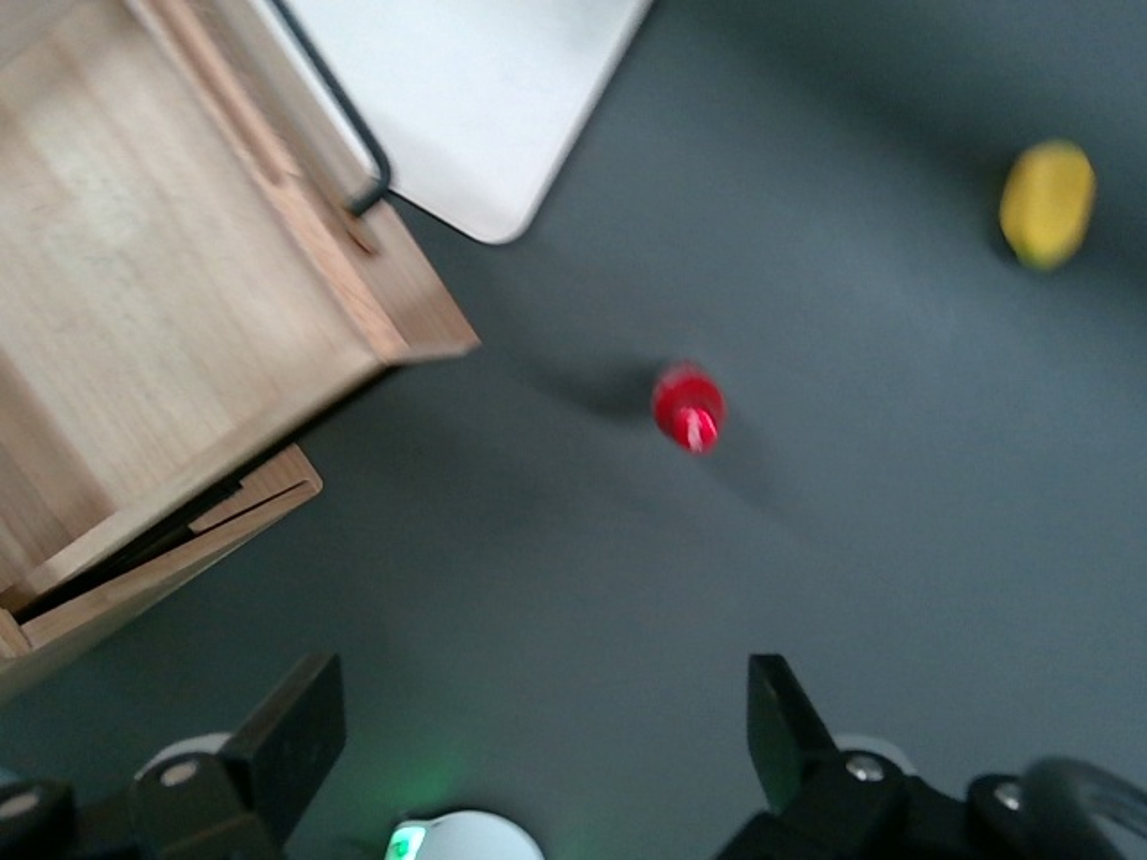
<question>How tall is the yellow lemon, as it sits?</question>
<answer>3.8 centimetres</answer>
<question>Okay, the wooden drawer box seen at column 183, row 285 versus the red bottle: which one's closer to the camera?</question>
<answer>the wooden drawer box</answer>
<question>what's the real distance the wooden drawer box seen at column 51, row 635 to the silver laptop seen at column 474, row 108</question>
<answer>47.7 centimetres</answer>
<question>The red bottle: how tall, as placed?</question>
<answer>17.4 centimetres</answer>
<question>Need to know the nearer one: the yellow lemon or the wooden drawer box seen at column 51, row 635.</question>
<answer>the wooden drawer box</answer>
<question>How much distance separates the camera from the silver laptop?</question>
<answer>57.9 centimetres</answer>
